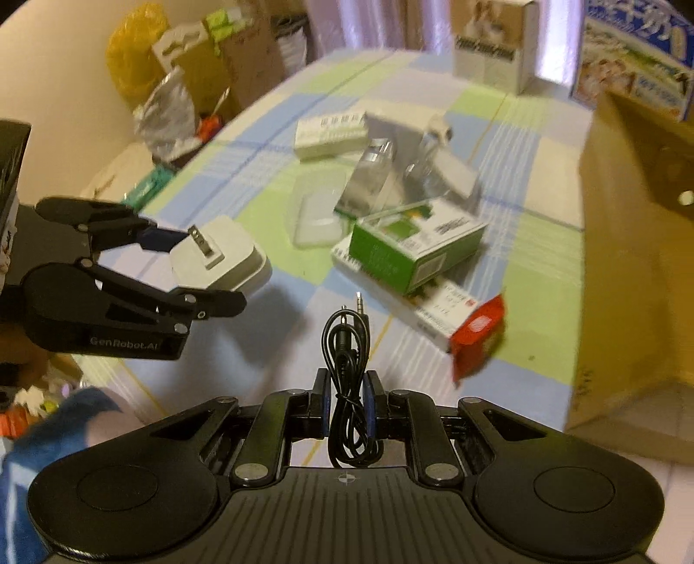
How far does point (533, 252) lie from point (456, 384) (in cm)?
15.1

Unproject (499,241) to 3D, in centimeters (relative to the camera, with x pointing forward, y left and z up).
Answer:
(28.1, -14.6, 5.6)

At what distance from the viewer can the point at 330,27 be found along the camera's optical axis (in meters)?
1.193

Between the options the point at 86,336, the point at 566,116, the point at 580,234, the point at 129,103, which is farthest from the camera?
the point at 129,103

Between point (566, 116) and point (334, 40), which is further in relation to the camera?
point (334, 40)

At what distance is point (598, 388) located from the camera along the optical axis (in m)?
0.151

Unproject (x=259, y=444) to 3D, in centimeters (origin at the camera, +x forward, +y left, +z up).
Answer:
(6.6, 1.9, -3.2)

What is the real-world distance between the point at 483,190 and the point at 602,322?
0.198 metres

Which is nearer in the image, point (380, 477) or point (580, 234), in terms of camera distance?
point (380, 477)

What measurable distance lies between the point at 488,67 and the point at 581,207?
31.7 cm

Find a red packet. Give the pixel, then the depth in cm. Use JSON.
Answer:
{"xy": [477, 334], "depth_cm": 19.8}

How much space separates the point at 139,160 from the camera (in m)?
1.118

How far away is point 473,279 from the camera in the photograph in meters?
0.266

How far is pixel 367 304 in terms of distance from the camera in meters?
0.268

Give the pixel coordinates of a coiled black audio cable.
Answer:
(347, 347)

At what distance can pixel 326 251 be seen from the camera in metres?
0.306

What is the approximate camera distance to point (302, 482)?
55 mm

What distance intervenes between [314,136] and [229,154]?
0.502 ft

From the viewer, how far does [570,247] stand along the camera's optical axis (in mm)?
264
